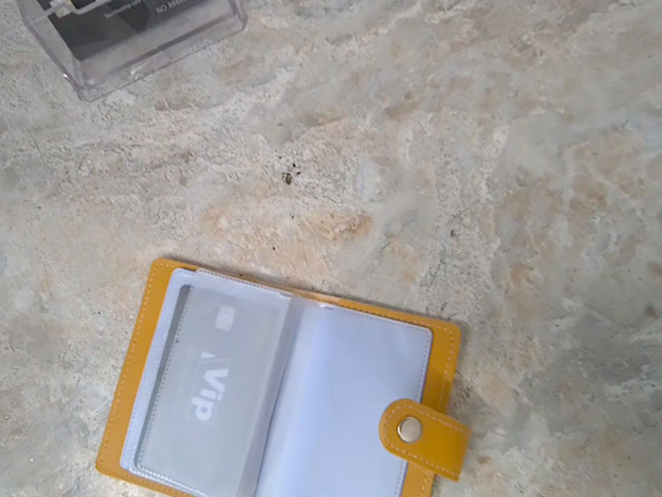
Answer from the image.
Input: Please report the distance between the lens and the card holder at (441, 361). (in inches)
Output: ~9.1 inches
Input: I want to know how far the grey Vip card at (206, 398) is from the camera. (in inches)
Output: ~9.6 inches
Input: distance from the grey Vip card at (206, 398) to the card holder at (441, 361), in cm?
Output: ~11.1 centimetres
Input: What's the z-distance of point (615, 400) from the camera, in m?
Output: ~0.221 metres
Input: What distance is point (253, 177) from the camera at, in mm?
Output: ~279 millimetres
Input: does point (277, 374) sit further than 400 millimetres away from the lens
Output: Nope
